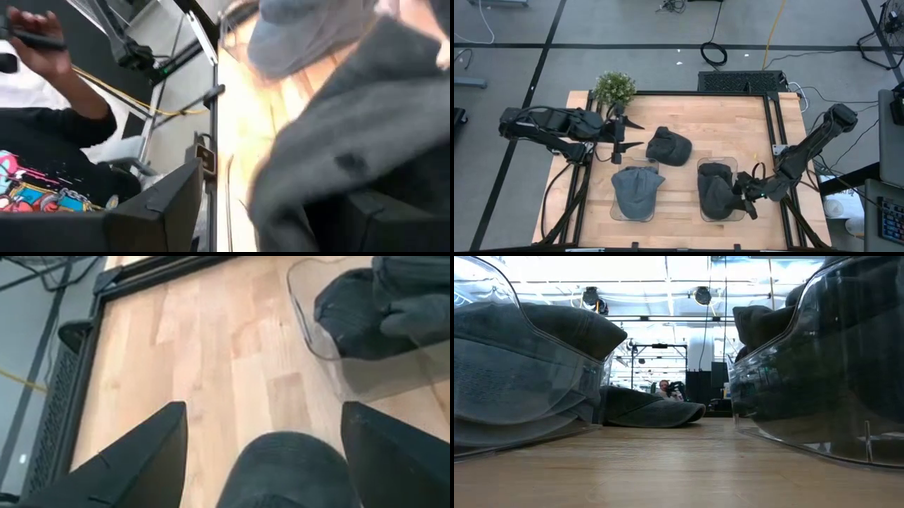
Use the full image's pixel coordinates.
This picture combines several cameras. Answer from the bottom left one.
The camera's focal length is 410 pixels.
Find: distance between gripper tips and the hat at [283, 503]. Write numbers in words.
thirteen inches
